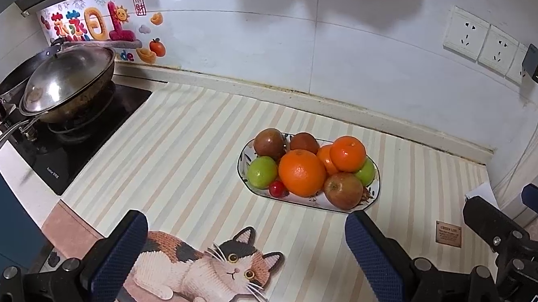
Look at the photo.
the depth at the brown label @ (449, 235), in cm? 35.2 centimeters
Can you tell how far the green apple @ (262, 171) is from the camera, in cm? 43.0 centimeters
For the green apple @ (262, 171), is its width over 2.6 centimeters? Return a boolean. true
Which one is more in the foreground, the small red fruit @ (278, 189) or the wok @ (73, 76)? the small red fruit
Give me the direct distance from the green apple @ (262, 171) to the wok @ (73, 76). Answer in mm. 518 millimeters
